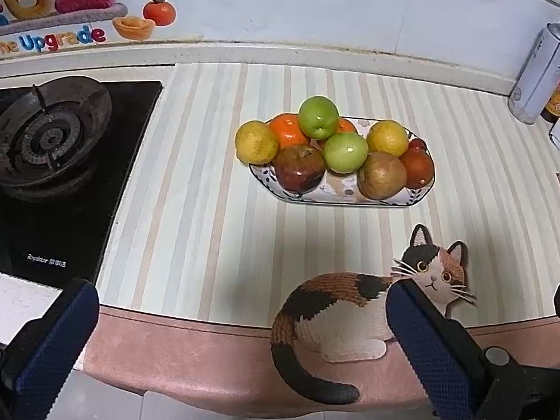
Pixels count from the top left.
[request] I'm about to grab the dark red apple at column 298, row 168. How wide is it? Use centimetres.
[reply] Roughly 6 cm
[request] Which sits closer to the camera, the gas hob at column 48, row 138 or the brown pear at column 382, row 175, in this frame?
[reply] The brown pear
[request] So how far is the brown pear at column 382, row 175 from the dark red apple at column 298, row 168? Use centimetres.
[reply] Roughly 11 cm
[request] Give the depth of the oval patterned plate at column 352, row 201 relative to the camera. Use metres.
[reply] Roughly 0.46 m
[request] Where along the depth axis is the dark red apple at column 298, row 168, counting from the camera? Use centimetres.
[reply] Roughly 43 cm
